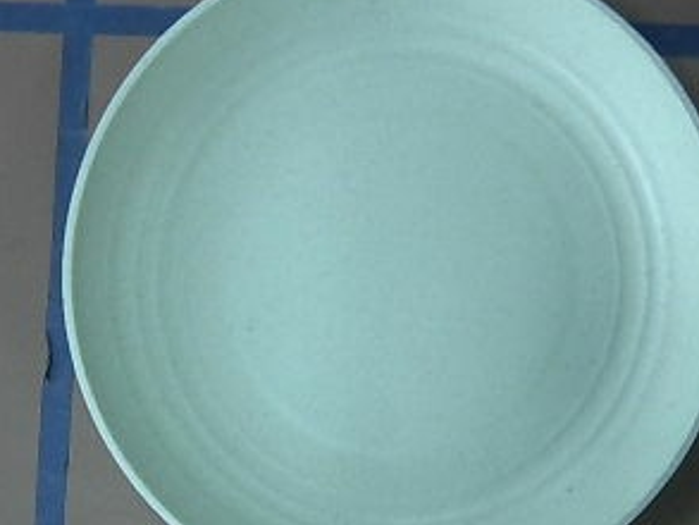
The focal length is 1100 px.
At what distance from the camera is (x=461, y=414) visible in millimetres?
345

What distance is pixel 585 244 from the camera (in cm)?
34.3

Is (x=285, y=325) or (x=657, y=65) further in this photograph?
(x=285, y=325)

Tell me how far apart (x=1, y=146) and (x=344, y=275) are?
4.84 inches

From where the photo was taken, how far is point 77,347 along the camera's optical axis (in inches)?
13.29

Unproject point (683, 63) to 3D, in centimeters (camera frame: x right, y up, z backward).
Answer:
(10.3, 6.1, -34.6)

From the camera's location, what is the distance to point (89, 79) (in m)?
0.370

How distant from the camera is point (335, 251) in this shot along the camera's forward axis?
35.3 cm

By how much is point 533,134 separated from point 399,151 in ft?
0.137

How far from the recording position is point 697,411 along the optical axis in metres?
0.315

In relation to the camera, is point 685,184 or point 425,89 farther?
point 425,89

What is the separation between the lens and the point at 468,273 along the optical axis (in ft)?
1.139

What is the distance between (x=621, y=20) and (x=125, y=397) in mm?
186

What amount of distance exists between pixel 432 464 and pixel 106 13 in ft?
0.593

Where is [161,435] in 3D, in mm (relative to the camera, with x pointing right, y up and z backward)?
(-59, -55, -345)

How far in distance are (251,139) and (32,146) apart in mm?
75

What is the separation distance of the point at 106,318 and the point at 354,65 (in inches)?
4.38

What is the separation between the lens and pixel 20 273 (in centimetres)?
37.0

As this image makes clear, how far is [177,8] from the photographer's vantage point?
0.367m

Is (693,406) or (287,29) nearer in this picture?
(693,406)

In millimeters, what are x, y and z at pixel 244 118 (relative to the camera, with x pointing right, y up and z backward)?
(-33, 45, -357)
